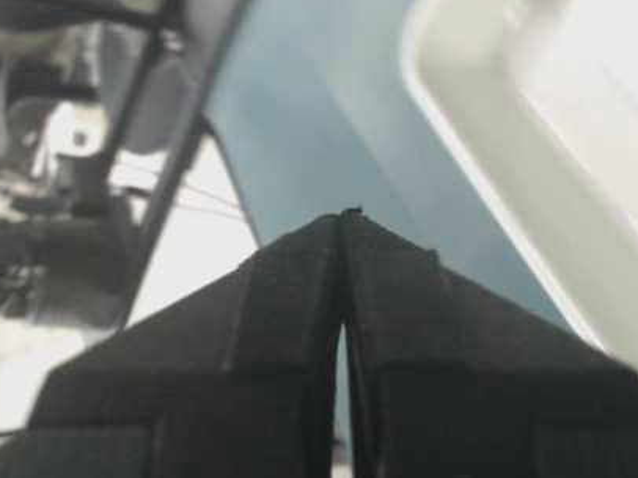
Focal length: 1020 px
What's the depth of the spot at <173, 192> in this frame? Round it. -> Roughly 32 inches from the viewpoint.
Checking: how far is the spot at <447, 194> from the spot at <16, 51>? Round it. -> I get 101 inches.
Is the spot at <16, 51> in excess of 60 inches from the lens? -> Yes
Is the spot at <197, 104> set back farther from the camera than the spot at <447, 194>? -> Yes
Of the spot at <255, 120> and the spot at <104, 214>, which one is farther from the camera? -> My answer is the spot at <104, 214>.
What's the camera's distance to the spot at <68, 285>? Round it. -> Maybe 32 inches.
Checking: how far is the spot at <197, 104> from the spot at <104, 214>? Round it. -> Roughly 6 inches in a straight line.
